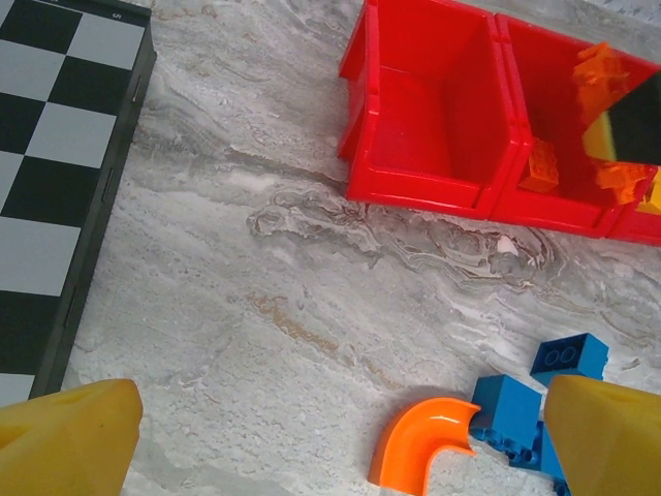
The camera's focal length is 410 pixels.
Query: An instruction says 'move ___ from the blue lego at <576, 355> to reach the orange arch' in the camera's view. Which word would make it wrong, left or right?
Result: right
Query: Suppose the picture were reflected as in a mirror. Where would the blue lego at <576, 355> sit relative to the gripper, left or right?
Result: left
